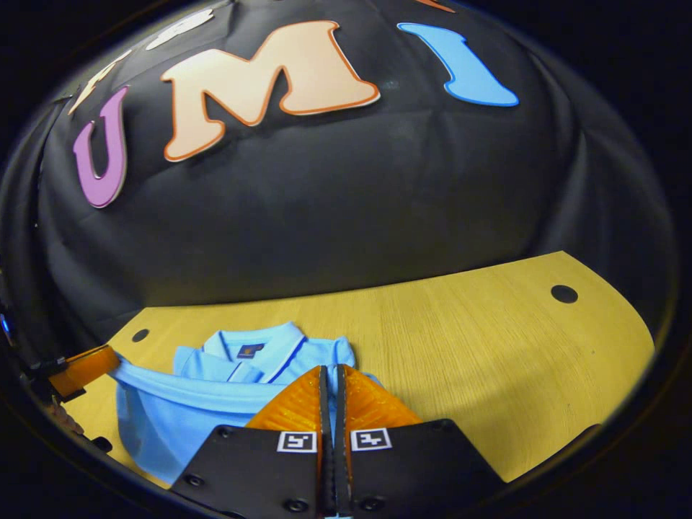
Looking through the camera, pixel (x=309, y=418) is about 75 mm away.
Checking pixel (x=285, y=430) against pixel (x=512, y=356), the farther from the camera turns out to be pixel (x=512, y=356).
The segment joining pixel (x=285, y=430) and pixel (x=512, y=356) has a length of 278 mm.
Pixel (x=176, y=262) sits 377 mm from the camera.
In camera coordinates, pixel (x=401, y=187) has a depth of 342 mm.
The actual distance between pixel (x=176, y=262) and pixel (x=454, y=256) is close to 552 mm.
